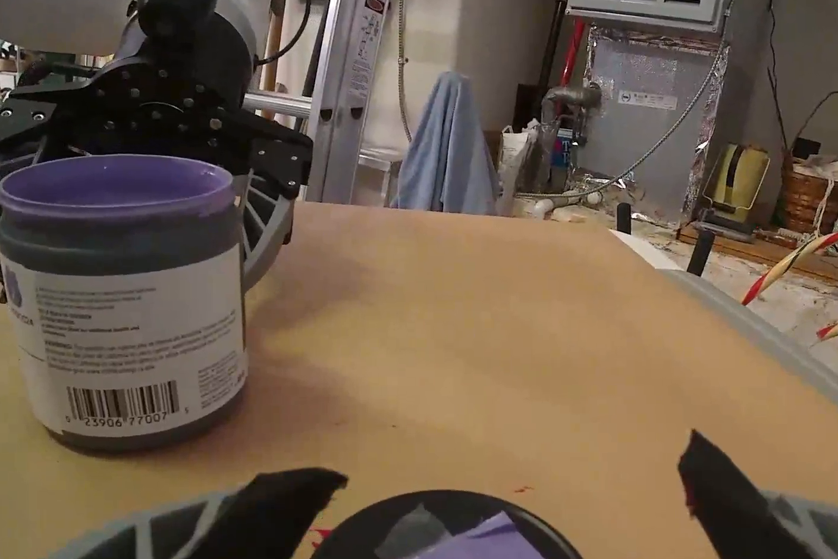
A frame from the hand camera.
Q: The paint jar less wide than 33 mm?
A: No.
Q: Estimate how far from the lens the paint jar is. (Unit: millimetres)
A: Roughly 144 mm.
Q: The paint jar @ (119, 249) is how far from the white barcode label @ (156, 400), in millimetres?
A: Roughly 48 mm.
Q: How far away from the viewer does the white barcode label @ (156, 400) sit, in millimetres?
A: Roughly 166 mm.
